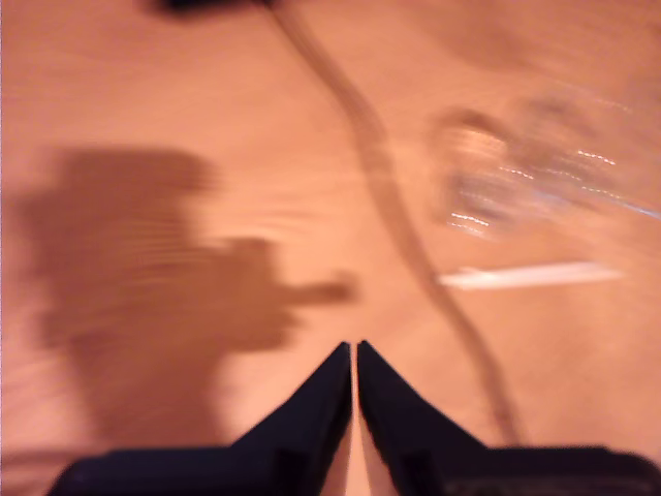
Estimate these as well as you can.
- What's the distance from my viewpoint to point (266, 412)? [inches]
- Roughly 11.1 inches from the viewpoint.
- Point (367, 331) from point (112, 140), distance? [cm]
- It's about 19.9 centimetres.
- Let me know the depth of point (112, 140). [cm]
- 28.5 centimetres.
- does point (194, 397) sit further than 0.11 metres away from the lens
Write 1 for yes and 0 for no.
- 1
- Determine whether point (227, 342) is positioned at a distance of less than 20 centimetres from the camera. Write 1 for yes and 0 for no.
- 0
